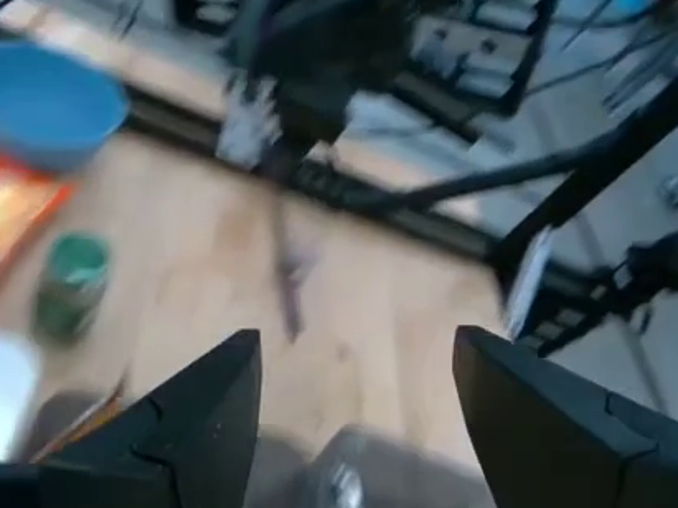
Query: How far is the surface at <28, 244> from the surface at <421, 398>? I need it in cm. Roughly is fine. Digits only.
Result: 43
Query: How much farther from the viewer is the surface at <421, 398> than the surface at <515, 79>? I need it in cm. Roughly is fine. Digits only.
Result: 37
Query: Given the surface at <28, 244> and the surface at <612, 360>, return the one farther from the camera.
Result: surface at <612, 360>
Query: Quick one: depth of the surface at <296, 149>? I need it in cm. Roughly is fine. Digits only.
Result: 68
